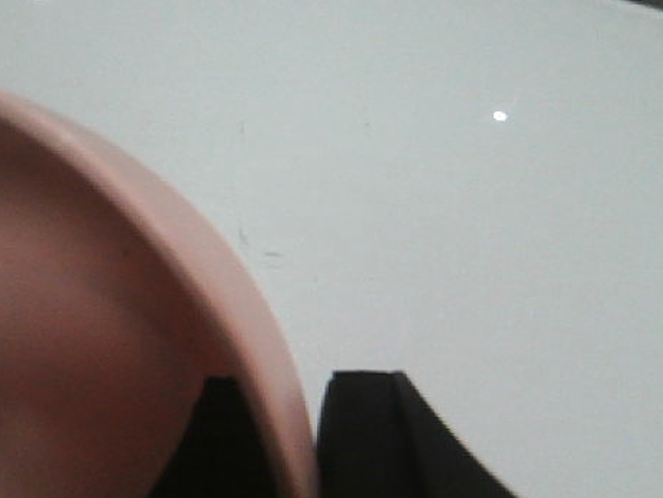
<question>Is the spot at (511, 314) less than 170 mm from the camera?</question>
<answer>no</answer>
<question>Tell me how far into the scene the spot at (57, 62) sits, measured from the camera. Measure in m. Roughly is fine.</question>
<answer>The spot at (57, 62) sits about 0.49 m away.</answer>
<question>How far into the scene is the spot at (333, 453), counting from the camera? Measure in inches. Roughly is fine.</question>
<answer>Approximately 4 in.</answer>
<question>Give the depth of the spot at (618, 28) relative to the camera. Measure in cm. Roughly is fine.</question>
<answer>The depth is 62 cm.</answer>
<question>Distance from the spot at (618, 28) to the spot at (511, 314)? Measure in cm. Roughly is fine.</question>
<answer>I get 34 cm.</answer>
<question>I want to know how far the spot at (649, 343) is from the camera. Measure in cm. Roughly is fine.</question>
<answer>Depth: 42 cm.</answer>
